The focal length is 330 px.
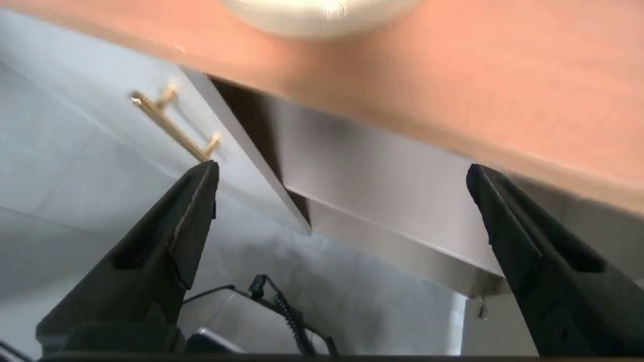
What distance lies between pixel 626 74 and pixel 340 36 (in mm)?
138

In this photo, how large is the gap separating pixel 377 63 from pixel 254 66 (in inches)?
2.71

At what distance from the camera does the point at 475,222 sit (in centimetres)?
47.4

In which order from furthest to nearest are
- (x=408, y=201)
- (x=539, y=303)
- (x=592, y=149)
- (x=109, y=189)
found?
(x=109, y=189)
(x=408, y=201)
(x=592, y=149)
(x=539, y=303)

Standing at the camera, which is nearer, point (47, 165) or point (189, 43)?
point (189, 43)

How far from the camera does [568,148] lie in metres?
0.14

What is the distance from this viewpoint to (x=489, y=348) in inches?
20.98

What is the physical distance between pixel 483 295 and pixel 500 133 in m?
0.60

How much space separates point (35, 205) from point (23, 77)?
234 millimetres

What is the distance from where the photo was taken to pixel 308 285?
0.85m

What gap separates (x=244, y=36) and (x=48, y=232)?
68.7 cm

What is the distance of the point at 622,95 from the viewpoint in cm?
14.8

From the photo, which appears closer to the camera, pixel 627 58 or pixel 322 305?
pixel 627 58

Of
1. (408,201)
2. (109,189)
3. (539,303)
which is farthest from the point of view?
(109,189)

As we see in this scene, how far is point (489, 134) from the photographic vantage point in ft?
0.49

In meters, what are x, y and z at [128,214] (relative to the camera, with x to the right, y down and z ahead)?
(-0.467, 0.083, 0.790)

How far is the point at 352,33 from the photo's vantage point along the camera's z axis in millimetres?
180

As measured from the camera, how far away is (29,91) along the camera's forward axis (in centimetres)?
51.4

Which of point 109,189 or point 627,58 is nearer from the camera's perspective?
point 627,58

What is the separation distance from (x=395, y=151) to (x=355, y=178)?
0.255 feet

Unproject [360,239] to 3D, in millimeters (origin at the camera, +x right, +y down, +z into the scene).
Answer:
(91, 137, 756)

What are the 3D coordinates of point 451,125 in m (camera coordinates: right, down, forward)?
(0.061, -0.026, 0.153)

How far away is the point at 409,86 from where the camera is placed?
16.3 centimetres
